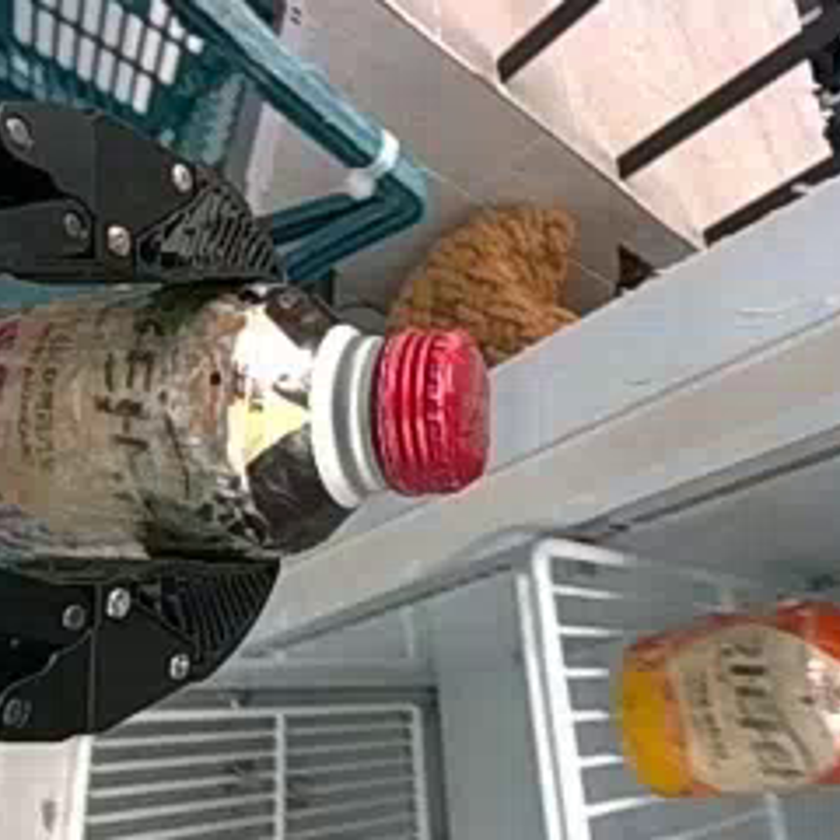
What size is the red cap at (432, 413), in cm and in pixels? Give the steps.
Actual span ≈ 2.8 cm
Edge pixels: (432, 334), (432, 491)
Span in the image = 491 − 334 = 157 px
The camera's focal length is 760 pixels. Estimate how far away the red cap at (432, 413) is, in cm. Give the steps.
Depth = focal length × actual span / span in the image = 760 × 2.8 / 157 = 13.6 cm
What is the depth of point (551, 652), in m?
0.298
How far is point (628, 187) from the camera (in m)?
1.277
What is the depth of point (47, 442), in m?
0.133
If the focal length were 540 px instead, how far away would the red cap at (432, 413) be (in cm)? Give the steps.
Depth = focal length × actual span / span in the image = 540 × 2.8 / 157 = 9.6 cm
